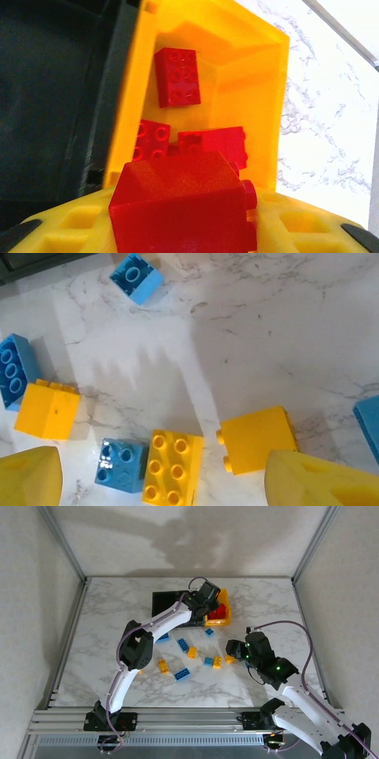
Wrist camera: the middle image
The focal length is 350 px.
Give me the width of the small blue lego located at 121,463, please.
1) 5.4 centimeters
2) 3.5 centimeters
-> 2
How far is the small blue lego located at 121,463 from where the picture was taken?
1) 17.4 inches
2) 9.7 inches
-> 2
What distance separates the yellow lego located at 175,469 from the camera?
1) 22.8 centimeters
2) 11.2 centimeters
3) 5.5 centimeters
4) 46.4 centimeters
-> 1
